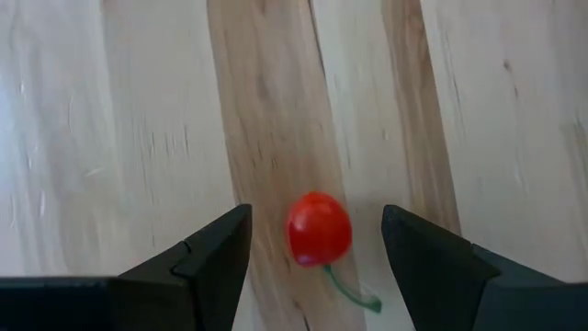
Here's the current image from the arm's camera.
- the small red cherry at (x=319, y=231) camera depth: 97 mm
- point-to-point distance the small red cherry at (x=319, y=231)–the point at (x=72, y=139): 101 mm
- the point at (x=370, y=164) depth (from camera): 114 mm
- the point at (x=263, y=251) distance from the point at (x=370, y=164): 53 mm
- depth of the point at (x=556, y=76): 115 mm
- the point at (x=72, y=139) depth (from camera): 114 mm
- the point at (x=417, y=169) distance from viewpoint: 114 mm
